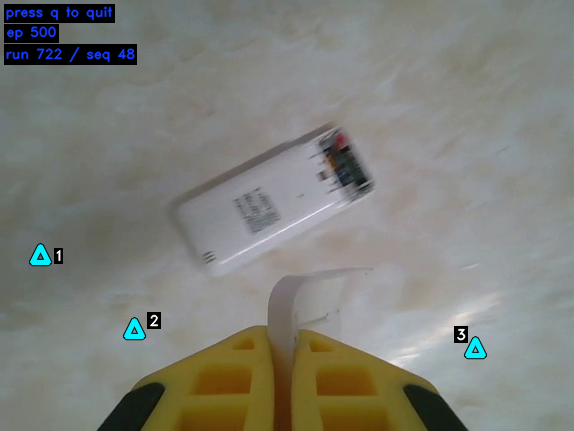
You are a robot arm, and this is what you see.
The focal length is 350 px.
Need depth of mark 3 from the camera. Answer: 24.2 cm
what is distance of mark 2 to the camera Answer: 23.1 cm
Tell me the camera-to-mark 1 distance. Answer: 23.2 cm
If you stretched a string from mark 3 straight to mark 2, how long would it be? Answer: 23.2 cm
